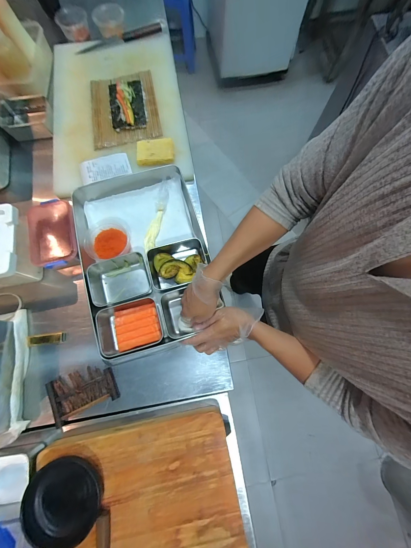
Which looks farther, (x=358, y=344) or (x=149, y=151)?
(x=149, y=151)

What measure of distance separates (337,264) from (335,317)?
74 mm

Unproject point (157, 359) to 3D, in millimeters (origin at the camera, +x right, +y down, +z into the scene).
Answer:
(-116, 206, 535)

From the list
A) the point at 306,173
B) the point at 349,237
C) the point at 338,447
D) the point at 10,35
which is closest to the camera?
the point at 349,237

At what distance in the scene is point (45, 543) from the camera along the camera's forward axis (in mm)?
382

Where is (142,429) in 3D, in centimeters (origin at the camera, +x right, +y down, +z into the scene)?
(-13.1, 32.1, 45.7)

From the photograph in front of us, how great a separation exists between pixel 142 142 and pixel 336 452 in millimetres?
1684

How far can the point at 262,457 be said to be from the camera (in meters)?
1.195

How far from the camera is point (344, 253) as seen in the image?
0.873ft

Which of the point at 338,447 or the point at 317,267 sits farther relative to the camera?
the point at 338,447

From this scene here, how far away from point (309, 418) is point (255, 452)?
35.0 centimetres

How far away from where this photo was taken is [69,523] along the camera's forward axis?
402 millimetres

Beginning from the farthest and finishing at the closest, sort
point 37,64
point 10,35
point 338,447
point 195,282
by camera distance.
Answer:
point 338,447 → point 37,64 → point 10,35 → point 195,282

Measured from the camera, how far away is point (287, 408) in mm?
1253

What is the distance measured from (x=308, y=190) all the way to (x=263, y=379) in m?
1.224

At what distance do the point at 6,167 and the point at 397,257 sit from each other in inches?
35.75

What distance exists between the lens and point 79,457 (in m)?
0.437

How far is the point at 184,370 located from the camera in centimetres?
53.0

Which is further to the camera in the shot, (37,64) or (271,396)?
(271,396)

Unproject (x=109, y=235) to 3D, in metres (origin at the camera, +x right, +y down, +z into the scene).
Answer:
(-0.248, -0.099, 0.575)

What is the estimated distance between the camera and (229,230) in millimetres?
1544

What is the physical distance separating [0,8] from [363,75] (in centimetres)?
127.0

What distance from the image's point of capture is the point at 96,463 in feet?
1.447
